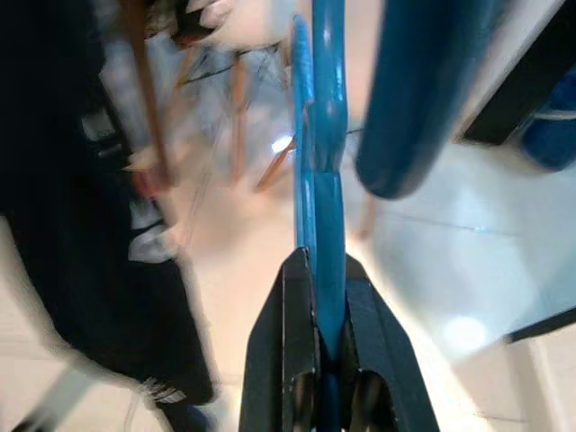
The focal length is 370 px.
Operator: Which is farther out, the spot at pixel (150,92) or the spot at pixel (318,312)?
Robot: The spot at pixel (150,92) is farther.
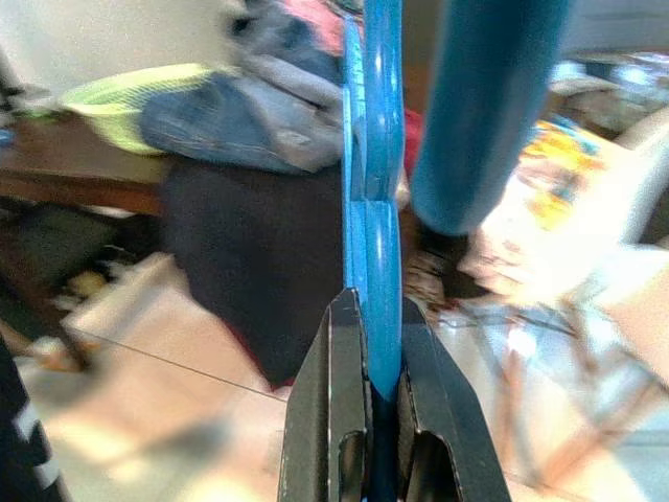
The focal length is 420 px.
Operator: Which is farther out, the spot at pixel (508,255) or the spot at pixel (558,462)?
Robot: The spot at pixel (558,462) is farther.
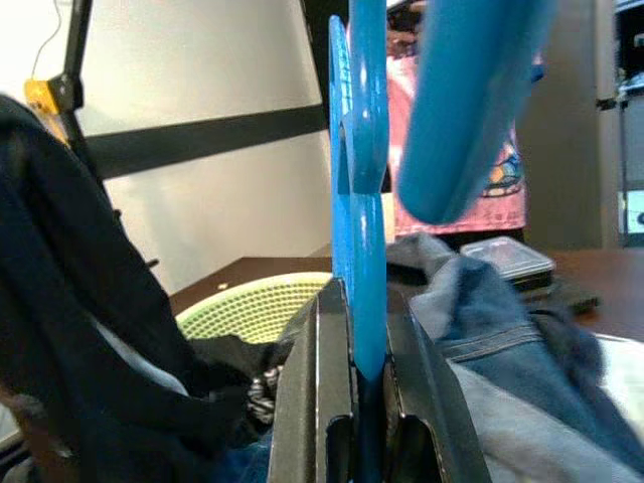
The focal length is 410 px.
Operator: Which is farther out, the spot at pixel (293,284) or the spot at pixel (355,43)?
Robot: The spot at pixel (293,284) is farther.
